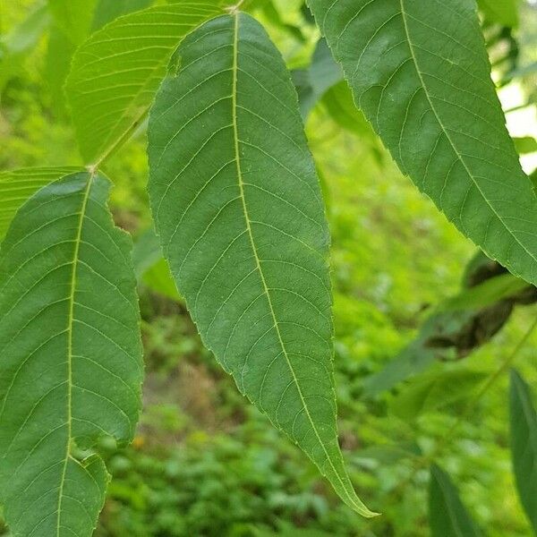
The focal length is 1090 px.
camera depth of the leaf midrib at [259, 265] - 224 mm
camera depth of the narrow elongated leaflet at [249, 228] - 227 mm
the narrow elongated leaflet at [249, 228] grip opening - 33 mm
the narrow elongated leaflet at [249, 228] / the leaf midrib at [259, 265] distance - 8 mm
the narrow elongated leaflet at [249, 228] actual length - 106 mm
